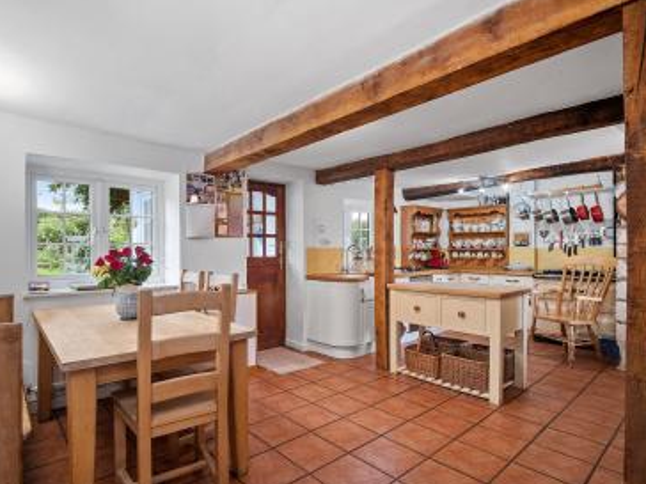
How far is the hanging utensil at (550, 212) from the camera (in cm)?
520.7
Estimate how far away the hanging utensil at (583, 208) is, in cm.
493.8
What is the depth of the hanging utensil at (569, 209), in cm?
500.8
